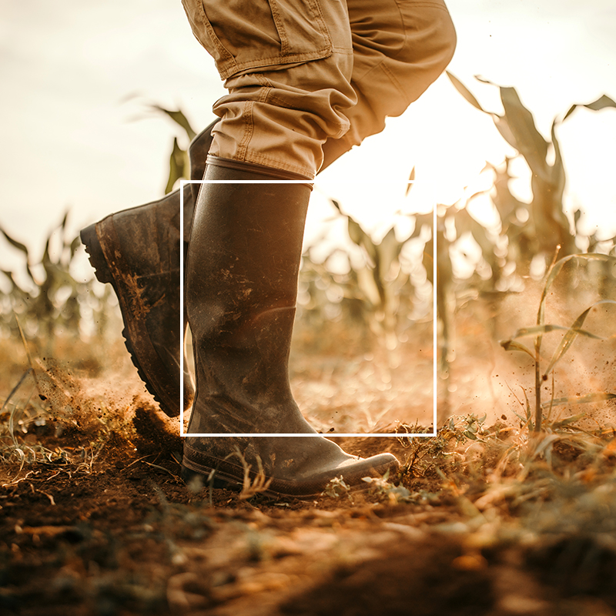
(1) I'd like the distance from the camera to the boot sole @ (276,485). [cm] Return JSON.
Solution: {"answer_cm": 97.8}
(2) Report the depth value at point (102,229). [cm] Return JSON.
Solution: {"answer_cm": 113.4}
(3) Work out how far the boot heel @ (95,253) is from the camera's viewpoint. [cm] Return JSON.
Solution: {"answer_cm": 113.8}
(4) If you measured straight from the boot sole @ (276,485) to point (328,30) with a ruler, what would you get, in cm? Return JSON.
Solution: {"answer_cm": 56.3}
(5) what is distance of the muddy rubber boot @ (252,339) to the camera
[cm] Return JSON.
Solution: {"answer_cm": 101.2}
